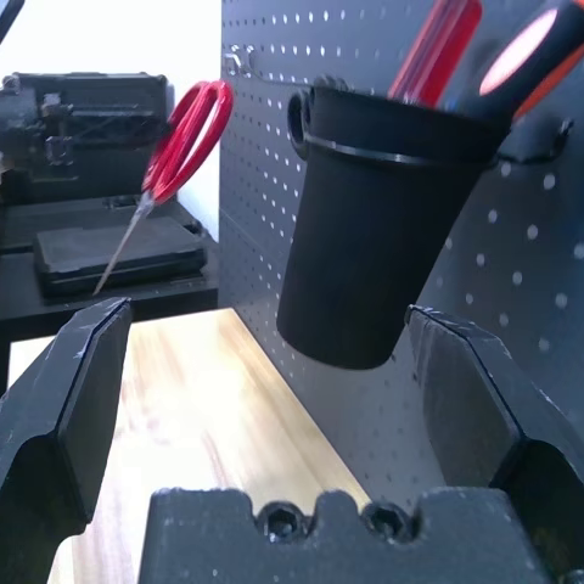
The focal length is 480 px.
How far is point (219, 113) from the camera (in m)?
0.294
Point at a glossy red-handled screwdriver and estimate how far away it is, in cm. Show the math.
Position in the image: (550, 45)
Edges: (518, 34), (563, 78)
Size in pixels = sqrt((563 - 518)**2 + (78 - 34)**2) = 63 px
Real size ~ 2.3 cm
Depth = focal length * real size / size in pixels = 480 * 2.3 / 63 = 17.5 cm
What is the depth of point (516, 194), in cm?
23.5
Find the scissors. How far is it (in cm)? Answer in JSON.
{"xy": [169, 169], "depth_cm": 30.9}
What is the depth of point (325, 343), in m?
0.226
